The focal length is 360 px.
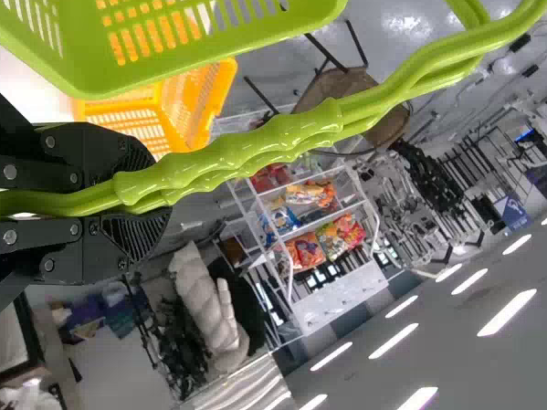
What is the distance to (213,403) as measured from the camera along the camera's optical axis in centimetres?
375.1

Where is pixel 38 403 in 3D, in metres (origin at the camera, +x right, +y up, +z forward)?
(-1.330, -1.125, 2.037)

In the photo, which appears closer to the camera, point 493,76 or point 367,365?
point 493,76

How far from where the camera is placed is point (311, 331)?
6.702 ft

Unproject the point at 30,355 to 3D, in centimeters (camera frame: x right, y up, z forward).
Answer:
(-119.4, -74.2, 176.4)

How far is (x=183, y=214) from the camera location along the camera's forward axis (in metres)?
3.48

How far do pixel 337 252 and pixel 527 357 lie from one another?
101.76 inches

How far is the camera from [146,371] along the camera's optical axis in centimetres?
466.3

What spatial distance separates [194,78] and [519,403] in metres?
3.52

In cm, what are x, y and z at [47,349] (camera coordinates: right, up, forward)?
(-218.1, -139.2, 345.5)

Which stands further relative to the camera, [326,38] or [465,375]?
[465,375]

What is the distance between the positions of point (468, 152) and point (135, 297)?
6.84 meters

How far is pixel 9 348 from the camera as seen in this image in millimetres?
1730

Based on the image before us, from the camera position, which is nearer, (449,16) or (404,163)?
(449,16)

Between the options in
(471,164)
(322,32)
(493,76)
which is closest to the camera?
(322,32)

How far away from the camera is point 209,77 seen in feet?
2.22

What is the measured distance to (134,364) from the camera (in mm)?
4661

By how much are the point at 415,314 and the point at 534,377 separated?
4.73 m

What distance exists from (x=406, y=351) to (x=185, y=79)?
601.8 centimetres

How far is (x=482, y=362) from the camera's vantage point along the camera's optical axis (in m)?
3.81

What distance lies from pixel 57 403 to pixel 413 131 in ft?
15.79

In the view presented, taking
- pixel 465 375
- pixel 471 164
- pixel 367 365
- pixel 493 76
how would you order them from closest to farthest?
pixel 465 375
pixel 493 76
pixel 367 365
pixel 471 164

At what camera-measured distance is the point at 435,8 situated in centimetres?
247.0
